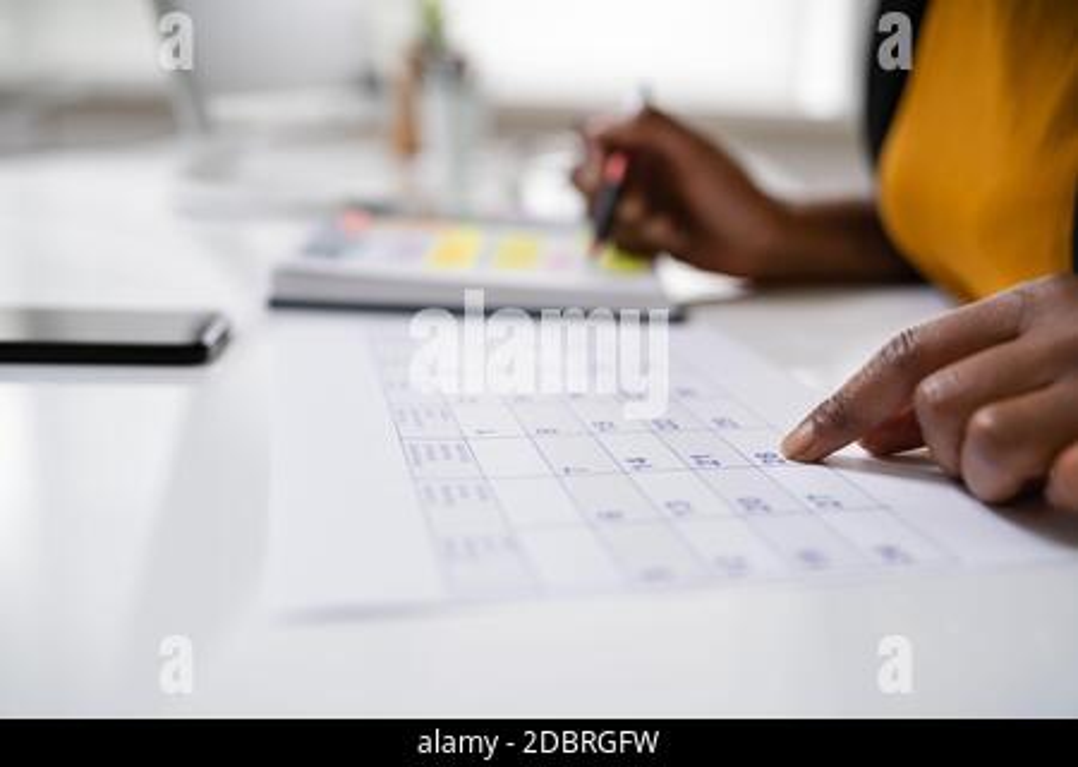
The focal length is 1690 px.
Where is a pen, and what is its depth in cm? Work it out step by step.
Position in the image: (612, 188)
Endpoints: (592, 255), (643, 87)
Size in pixels = sqrt((643 - 592)^2 + (255 - 87)^2) = 176 px
True size ≈ 10.2 cm
Depth = focal length * true size / size in pixels = 1690 * 10.2 / 176 = 97.9 cm
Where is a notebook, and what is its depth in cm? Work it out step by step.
Position in the image: (458, 267)
Endpoints: (286, 262), (659, 281)
Size in pixels = sqrt((659 - 286)^2 + (281 - 262)^2) = 373 px
True size ≈ 20.6 cm
Depth = focal length * true size / size in pixels = 1690 * 20.6 / 373 = 93.3 cm
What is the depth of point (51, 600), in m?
0.606
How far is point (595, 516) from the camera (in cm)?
64.4
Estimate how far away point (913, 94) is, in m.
0.960
